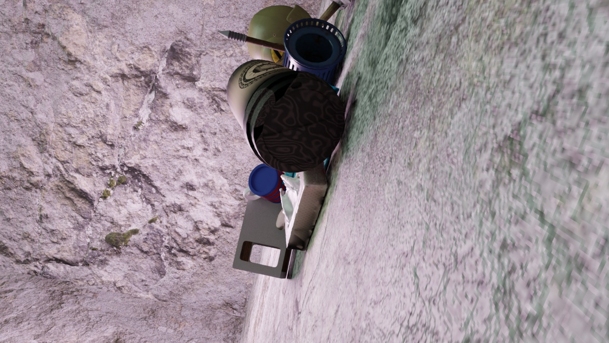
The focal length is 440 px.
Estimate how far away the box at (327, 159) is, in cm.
90.6
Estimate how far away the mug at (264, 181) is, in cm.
100.2
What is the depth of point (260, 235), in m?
1.024
